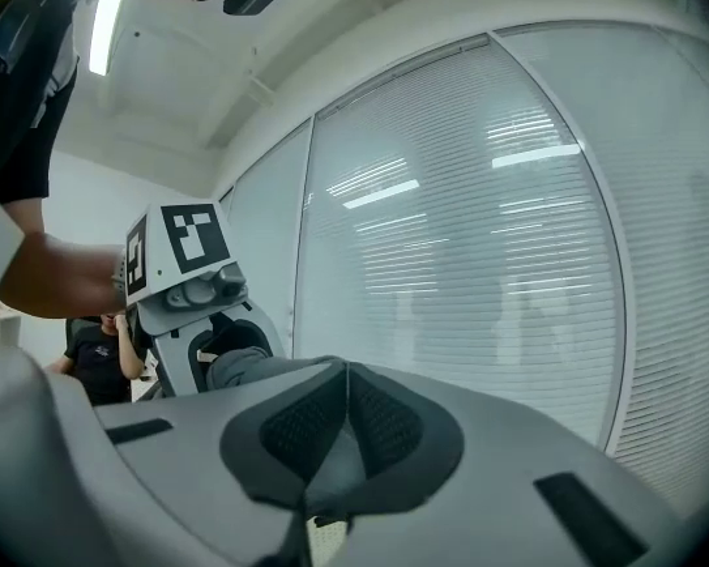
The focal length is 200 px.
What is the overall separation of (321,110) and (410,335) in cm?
132.2

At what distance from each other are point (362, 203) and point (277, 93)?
6.789 feet

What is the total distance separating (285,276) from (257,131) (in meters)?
1.740

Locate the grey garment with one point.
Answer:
(330, 461)

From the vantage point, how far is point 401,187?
633 millimetres

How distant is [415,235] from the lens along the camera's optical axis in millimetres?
594

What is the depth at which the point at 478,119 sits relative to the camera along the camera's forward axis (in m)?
0.481

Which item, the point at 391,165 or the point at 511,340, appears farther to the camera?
the point at 391,165

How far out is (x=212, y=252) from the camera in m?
0.140

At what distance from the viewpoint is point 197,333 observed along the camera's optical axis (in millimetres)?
139

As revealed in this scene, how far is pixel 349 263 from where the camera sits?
0.722 meters

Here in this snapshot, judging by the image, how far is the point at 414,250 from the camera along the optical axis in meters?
0.591

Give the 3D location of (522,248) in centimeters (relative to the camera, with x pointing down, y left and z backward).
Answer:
(-7.9, -43.8, -42.1)

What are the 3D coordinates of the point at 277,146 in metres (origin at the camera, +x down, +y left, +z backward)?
(-1.005, 0.570, -1.198)

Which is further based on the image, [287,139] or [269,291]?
[287,139]

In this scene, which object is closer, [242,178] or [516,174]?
[516,174]

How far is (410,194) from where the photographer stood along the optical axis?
24.10 inches

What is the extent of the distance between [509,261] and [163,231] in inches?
25.11
